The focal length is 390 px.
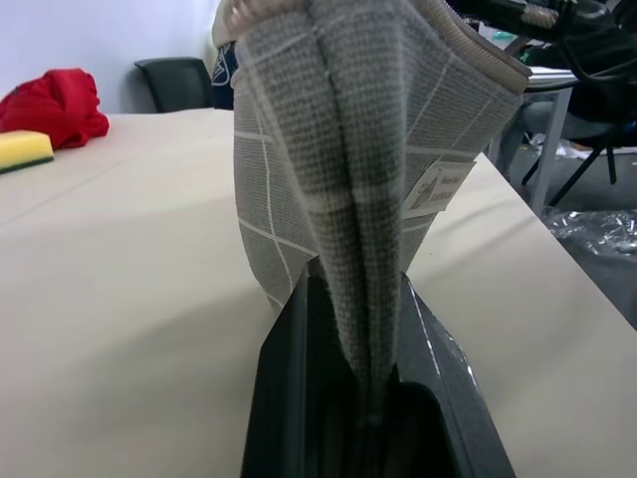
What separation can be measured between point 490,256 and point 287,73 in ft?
0.711

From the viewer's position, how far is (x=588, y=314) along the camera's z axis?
0.194 metres

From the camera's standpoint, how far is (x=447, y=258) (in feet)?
0.788

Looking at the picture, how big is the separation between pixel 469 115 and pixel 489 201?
23.7 centimetres

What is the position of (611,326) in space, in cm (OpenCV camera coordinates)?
(14.1, 4.1, 18.6)

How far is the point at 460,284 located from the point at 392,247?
0.554 feet

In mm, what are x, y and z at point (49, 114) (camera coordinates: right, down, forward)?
(-320, -151, 461)

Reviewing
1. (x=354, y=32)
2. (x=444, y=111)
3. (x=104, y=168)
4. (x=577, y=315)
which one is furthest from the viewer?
(x=104, y=168)

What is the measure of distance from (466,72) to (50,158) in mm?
532

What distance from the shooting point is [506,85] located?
103mm

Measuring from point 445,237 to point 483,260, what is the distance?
0.034 m

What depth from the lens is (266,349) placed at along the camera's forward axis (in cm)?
6.4

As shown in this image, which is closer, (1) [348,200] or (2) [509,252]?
(1) [348,200]

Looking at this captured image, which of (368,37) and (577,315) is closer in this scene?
(368,37)

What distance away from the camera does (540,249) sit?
0.823 feet

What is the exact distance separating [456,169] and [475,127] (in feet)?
0.063

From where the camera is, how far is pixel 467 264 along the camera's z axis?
234 mm

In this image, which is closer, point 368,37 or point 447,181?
point 368,37

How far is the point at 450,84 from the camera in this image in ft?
0.299

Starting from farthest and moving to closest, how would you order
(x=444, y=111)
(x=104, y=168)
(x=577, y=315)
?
(x=104, y=168) > (x=577, y=315) > (x=444, y=111)

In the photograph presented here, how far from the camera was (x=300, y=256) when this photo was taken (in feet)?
0.369

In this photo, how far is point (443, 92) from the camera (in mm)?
92

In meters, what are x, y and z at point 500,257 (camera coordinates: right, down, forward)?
(0.112, 0.010, 0.241)
